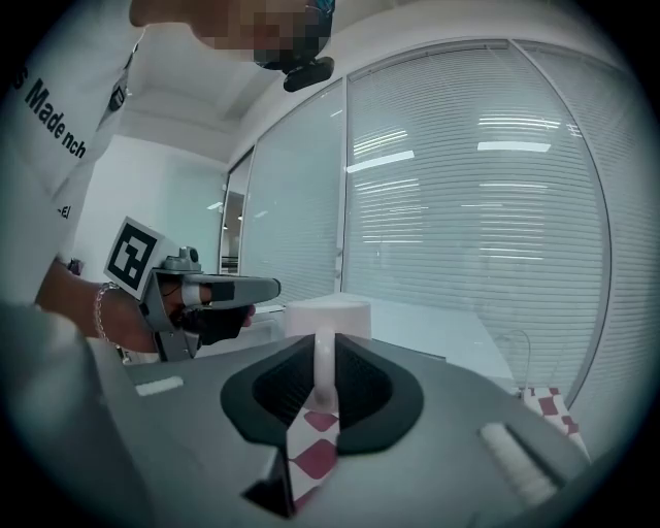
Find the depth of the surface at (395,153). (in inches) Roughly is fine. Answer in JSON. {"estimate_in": 22}
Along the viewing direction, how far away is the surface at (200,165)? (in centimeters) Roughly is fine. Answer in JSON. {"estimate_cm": 180}
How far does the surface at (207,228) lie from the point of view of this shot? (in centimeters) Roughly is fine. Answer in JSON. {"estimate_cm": 203}
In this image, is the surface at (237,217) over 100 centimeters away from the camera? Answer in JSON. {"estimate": true}
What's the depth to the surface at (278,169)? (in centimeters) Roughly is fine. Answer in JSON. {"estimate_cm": 110}
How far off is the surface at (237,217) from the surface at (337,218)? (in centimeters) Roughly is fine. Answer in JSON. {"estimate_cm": 235}
